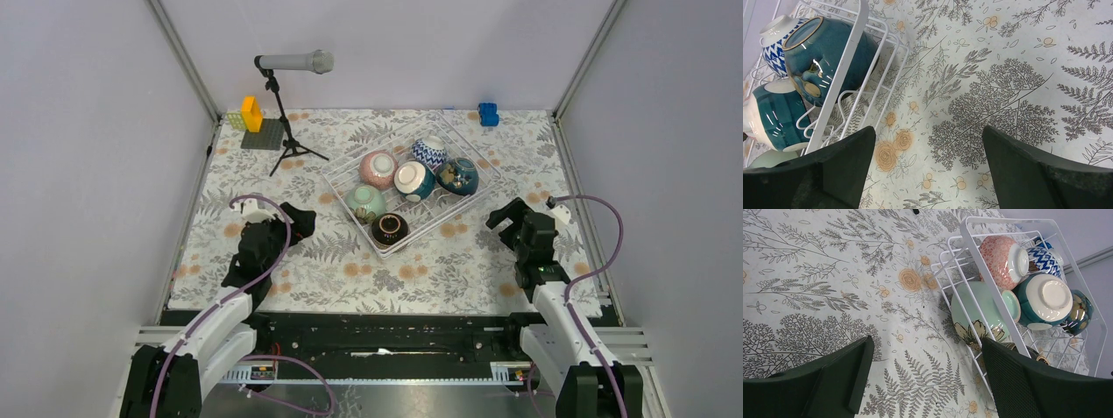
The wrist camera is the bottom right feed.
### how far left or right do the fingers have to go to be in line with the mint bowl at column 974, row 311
Right: 2.6 inches.

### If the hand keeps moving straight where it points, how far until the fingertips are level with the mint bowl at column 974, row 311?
3.7 inches.

